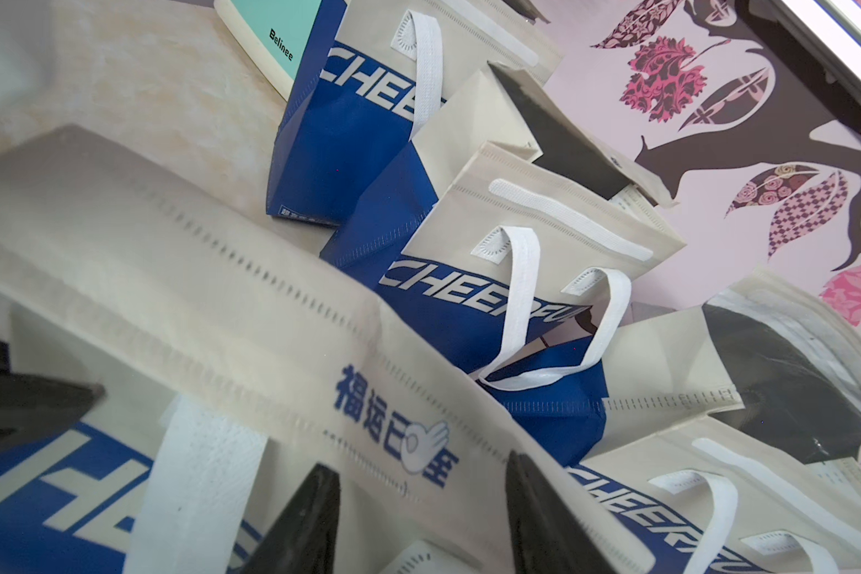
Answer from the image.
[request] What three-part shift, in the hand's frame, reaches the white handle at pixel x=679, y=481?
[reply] 6.3 inches to the right; 5.0 inches down; 3.6 inches forward
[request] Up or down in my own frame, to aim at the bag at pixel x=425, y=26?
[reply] up
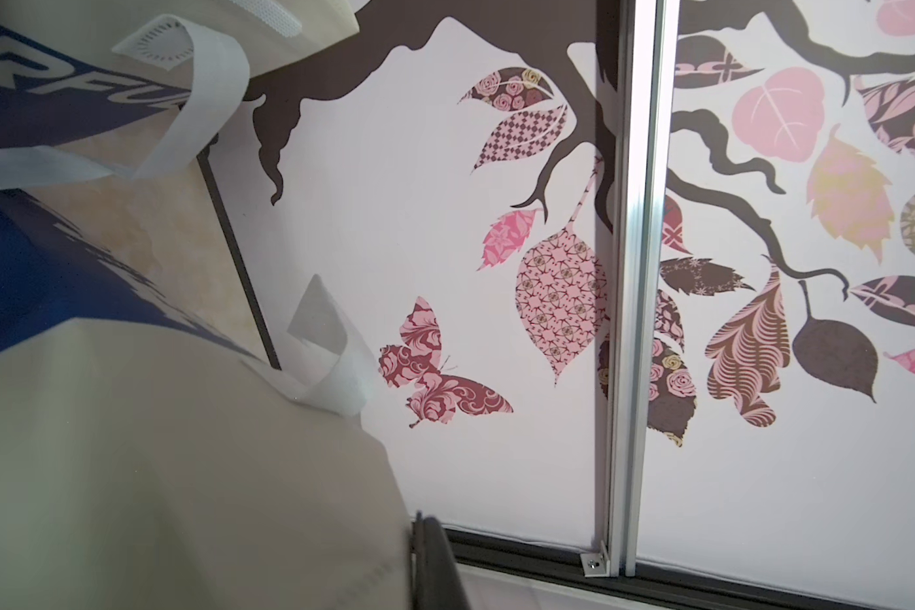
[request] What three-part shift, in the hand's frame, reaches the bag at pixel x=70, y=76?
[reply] 5.2 inches to the left; 3.2 inches up; 4.8 inches forward
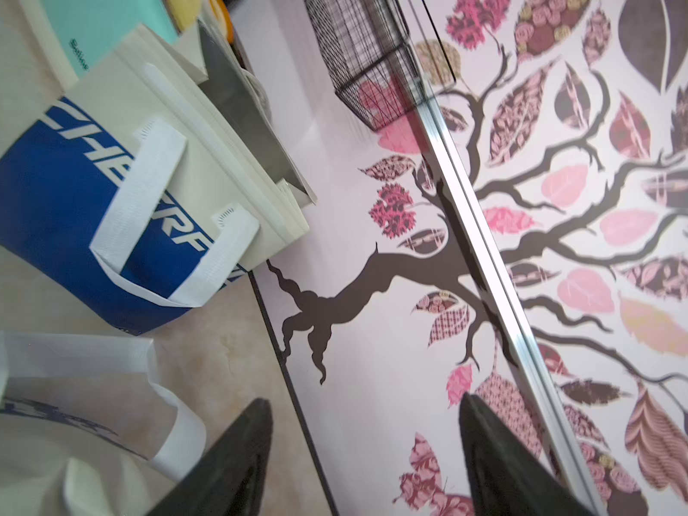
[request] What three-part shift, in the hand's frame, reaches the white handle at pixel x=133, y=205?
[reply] 7.2 inches to the left; 0.6 inches up; 6.0 inches forward
